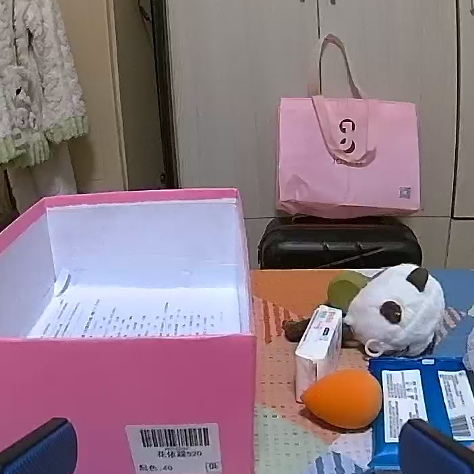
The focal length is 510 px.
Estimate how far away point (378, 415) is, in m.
0.329
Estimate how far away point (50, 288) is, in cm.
51.1
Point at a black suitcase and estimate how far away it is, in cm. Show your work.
Location: (339, 244)
Opposite edges: (259, 242), (419, 242)
Span in pixels = 419 - 259 = 160 px
True span ≈ 35.0 cm
Distance from the camera = focal length * true span / span in pixels = 510 * 35.0 / 160 = 111.6 cm
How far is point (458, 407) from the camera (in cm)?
31.7
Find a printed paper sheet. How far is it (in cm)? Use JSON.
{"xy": [140, 315], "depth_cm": 48.5}
